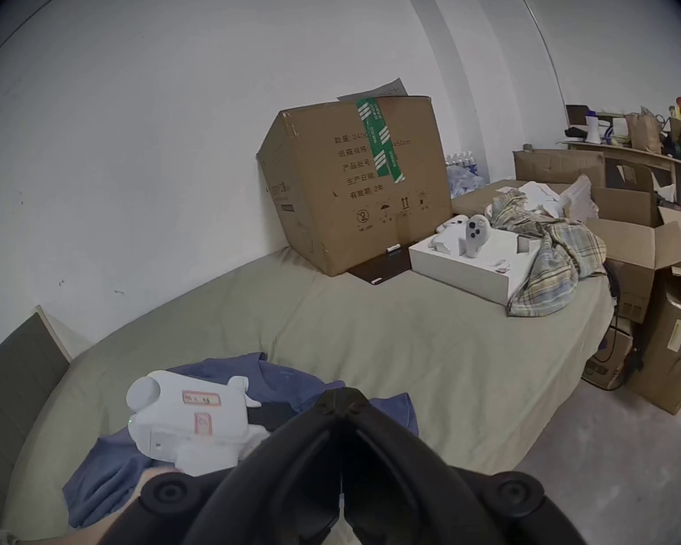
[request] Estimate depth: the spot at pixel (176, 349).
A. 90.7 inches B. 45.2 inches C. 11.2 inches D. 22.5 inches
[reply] D
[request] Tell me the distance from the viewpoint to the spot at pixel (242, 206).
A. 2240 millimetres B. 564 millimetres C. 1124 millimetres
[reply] C
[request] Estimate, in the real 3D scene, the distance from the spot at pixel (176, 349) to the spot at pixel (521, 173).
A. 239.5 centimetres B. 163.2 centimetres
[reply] B
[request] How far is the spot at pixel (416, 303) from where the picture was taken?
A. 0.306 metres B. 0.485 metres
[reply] B
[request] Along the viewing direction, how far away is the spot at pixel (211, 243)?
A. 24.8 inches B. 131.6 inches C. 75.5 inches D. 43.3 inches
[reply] D
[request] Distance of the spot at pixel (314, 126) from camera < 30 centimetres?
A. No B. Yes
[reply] A
